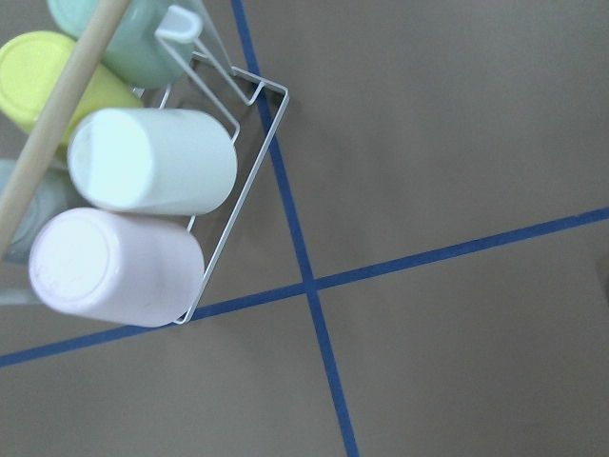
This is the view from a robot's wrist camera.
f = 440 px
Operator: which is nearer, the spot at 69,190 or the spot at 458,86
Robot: The spot at 69,190
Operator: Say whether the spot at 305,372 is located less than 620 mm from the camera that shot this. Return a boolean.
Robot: True
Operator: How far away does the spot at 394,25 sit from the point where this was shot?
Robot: 404 mm
